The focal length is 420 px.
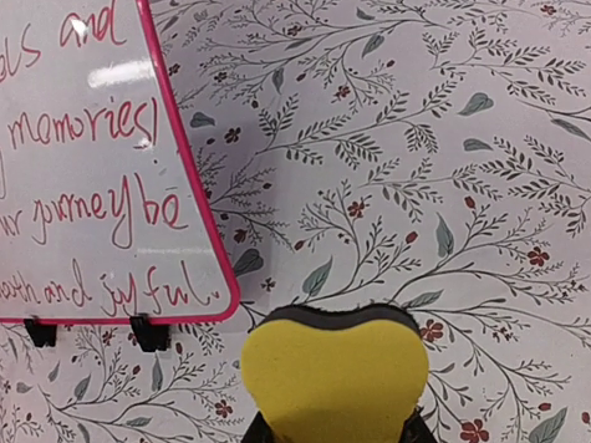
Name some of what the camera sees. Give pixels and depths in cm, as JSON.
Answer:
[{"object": "eraser", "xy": [334, 390], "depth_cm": 8.0}]

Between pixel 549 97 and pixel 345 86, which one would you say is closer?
pixel 549 97

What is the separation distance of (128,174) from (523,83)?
1.022 ft

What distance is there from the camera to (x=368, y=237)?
0.30 m

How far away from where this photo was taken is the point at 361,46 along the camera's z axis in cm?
37.2

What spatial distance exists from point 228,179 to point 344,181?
0.342 feet

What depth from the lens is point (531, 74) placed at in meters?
0.30

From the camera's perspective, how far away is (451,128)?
1.028 feet

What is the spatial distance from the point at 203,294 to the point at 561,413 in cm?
25.4

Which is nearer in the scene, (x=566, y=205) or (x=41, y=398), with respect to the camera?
(x=566, y=205)

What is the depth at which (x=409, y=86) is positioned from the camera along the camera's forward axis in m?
0.34

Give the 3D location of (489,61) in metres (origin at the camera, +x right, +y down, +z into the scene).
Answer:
(0.167, -0.139, 0.322)

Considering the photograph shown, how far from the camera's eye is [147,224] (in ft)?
0.90

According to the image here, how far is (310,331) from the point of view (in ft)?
0.27

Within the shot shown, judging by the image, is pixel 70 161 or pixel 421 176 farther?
pixel 421 176

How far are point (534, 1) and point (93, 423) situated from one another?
576mm

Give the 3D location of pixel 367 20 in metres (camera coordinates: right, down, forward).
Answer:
(0.069, -0.198, 0.382)

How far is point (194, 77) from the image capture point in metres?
0.43
